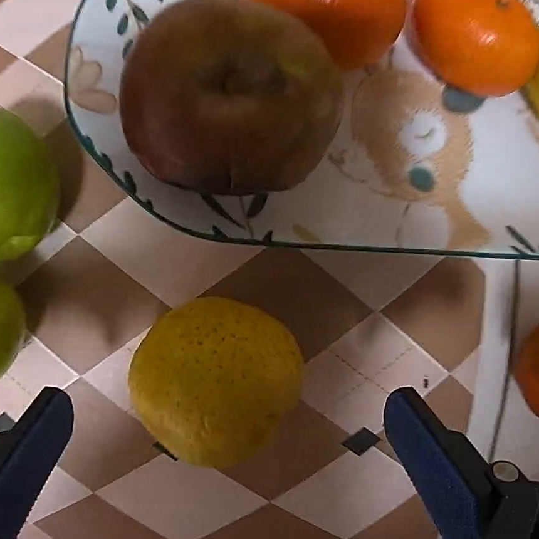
Hit the patterned oval plate @ 427,170 from its right side, as seen in the image: would it move toward the picture's middle?
(A) yes
(B) no

A

If the camera had to face the patterned oval plate @ 427,170 squarely, which way would it rotate, right or left?
(A) right
(B) left

A

